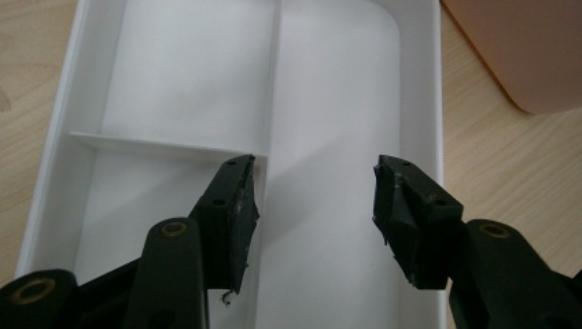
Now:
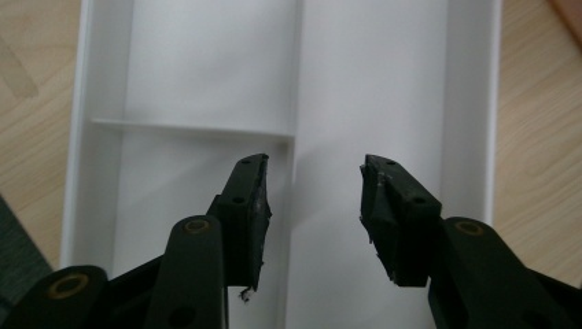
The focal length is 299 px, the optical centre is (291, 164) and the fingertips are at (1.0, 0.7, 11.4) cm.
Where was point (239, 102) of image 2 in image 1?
[215, 125]
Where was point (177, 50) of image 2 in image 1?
[159, 76]
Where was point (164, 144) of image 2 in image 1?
[137, 162]
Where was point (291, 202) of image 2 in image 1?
[263, 219]
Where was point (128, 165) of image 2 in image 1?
[99, 180]
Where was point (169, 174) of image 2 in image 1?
[140, 189]
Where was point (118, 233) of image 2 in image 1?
[82, 249]
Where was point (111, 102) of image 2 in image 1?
[89, 119]
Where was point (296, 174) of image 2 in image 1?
[268, 192]
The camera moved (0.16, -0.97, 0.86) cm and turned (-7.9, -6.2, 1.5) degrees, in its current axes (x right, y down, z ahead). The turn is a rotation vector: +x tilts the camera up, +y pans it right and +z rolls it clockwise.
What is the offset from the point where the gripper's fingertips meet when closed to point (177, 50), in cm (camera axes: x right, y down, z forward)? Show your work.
In image 1: (159, 76)
Lens distortion: small
Without the rotation = (159, 76) rotated by (7.9, 6.2, -1.5) degrees = (188, 37)
Parallax in y = 37 - 50 = -13 px
Pixels from centre = 37 - 164 = -127 px
Depth = (focal length * move down - pixels from centre * move ahead) / parallax = (299 * (-0.97) - (-127) * 0.86) / (-13) = (-290.03 - (-109.22)) / (-13) = -180.81 / (-13) = 13.9 cm
Right of the camera = (x - centre x) * depth / focal length = (177 - 291) * 13.9 / 299 = -5.3 cm
Down from the camera = (y - centre y) * depth / focal length = (50 - 164) * 13.9 / 299 = -5.3 cm
Offset = (right, down, depth) - fingertips = (-5.3, -5.3, 13.9) - (1.0, 0.7, 11.4) = (-6.3, -6.0, 2.5) cm
If I closed now, would that point be between the fingertips? no
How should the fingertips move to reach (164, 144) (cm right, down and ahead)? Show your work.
In image 1: (137, 162)
Lens distortion: small
Without the rotation = (137, 162) rotated by (7.9, 6.2, -1.5) degrees = (174, 125)
Parallax in y = 125 - 144 = -19 px
Pixels from centre = 125 - 164 = -39 px
Depth = (focal length * move down - pixels from centre * move ahead) / parallax = (299 * (-0.97) - (-39) * 0.86) / (-19) = (-290.03 - (-33.54)) / (-19) = -256.49 / (-19) = 13.5 cm
Right of the camera = (x - centre x) * depth / focal length = (164 - 291) * 13.5 / 299 = -5.7 cm
Down from the camera = (y - centre y) * depth / focal length = (144 - 164) * 13.5 / 299 = -0.9 cm
Offset = (right, down, depth) - fingertips = (-5.7, -0.9, 13.5) - (1.0, 0.7, 11.4) = (-6.7, -1.6, 2.1) cm
If I closed now, would that point be between the fingertips? no
